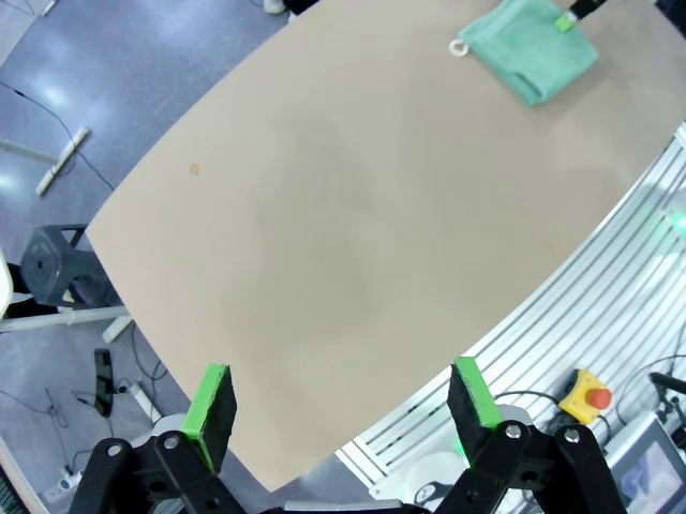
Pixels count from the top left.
In the actual world, point (x=344, y=30) is how far from point (x=80, y=242)? Give it in centimetres. -> roughly 172.1 cm
If I'm looking through this camera, how far away is point (x=415, y=199)? Give it in centimetres. -> roughly 55.2 cm
Point (x=344, y=30) vs point (x=54, y=149): is the first one nearer the camera? Reply YES or NO. -> YES
does point (x=100, y=305) exceed 400 cm in distance from the camera
Reply YES or NO. -> NO
What's nearer the camera in this picture, point (x=80, y=242) or point (x=197, y=335)? -> point (x=197, y=335)
